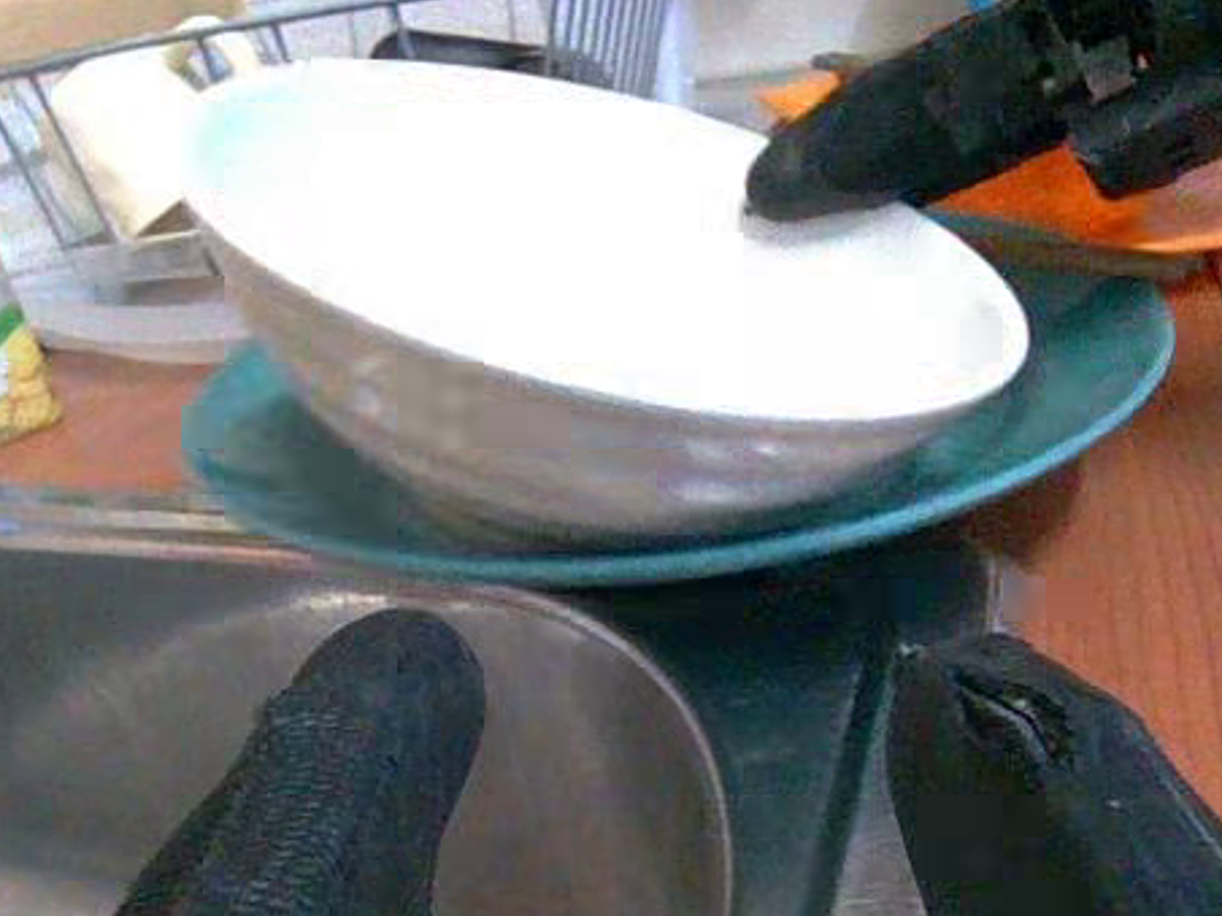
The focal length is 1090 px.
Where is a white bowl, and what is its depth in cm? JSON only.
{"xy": [506, 279], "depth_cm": 28.3}
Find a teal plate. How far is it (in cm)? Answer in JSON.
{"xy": [290, 485], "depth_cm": 23.5}
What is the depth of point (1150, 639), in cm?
20.8
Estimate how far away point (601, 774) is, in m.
0.24
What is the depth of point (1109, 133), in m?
0.22
